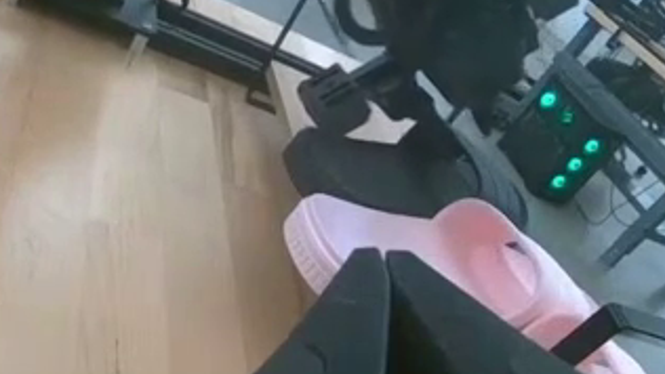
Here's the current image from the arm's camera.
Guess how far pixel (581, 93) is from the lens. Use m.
3.54 metres.
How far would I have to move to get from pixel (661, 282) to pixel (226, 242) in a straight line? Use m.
3.58 metres or so.
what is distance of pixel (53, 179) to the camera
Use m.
Somewhere near 0.41 metres.
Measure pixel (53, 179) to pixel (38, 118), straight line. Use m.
About 0.06 metres.
